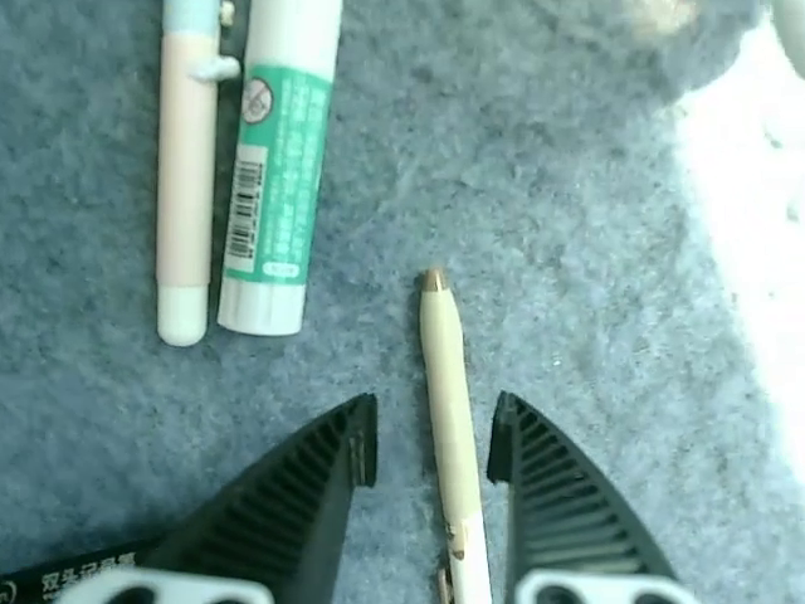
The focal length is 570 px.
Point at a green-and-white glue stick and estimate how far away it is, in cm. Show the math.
Position in the image: (279, 165)
Endpoints: (236, 160), (321, 170)
Span in the image = sqrt((321 - 236)^2 + (170 - 160)^2) = 86 px
Real span ≈ 1.9 cm
Distance from the camera = focal length * real span / span in the image = 570 * 1.9 / 86 = 12.6 cm
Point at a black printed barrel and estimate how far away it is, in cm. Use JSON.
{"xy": [63, 583], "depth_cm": 14.1}
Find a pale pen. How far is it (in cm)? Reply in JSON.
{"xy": [186, 165], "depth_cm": 13.0}
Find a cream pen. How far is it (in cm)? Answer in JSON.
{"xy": [443, 365], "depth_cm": 14.7}
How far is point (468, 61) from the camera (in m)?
0.14
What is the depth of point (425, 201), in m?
0.15
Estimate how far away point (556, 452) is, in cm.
10.6
